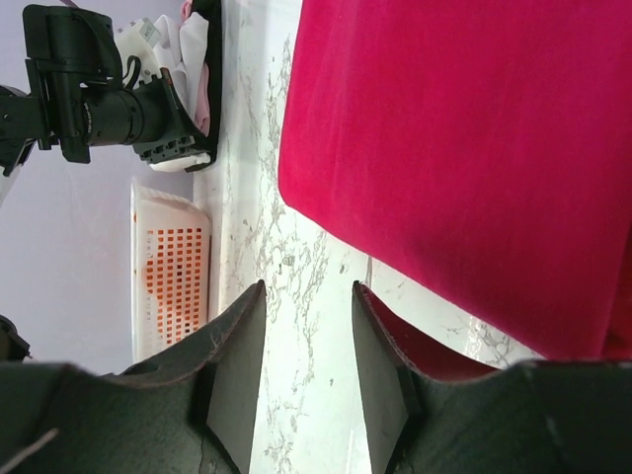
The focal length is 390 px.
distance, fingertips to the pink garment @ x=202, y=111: 416mm
